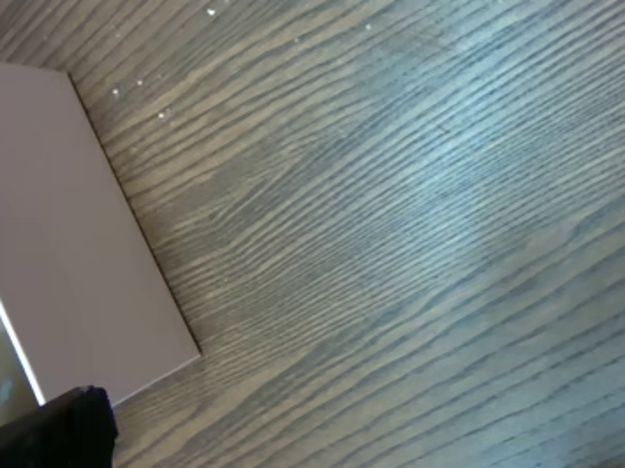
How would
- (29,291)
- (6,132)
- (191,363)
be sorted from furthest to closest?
(191,363)
(6,132)
(29,291)

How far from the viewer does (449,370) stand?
28.3 cm

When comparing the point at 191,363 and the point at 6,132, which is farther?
the point at 191,363

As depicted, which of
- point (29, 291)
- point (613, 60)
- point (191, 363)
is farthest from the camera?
point (191, 363)

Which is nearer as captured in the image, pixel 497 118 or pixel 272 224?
pixel 497 118

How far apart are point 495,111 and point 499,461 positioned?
6.78 inches

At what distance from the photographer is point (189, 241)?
13.10 inches

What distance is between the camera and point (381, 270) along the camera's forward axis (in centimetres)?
29.0

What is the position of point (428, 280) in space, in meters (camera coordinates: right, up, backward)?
(0.058, -0.023, -0.281)

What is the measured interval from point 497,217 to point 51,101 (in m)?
0.247

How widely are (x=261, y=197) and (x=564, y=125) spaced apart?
15.8cm

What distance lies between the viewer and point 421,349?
11.32 inches

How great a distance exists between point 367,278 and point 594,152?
0.412ft

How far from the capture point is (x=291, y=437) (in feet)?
1.062

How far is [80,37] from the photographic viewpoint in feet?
1.129

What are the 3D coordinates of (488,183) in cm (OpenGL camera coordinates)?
(8.4, 2.4, -26.3)

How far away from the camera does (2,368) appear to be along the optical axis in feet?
1.314

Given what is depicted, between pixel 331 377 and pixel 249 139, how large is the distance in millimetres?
135

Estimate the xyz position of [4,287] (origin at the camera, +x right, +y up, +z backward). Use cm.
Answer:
(-12.7, -2.2, -25.3)

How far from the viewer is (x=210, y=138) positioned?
1.046 ft

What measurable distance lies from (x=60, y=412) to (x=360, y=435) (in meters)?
0.242

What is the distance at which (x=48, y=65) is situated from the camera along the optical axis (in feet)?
1.166
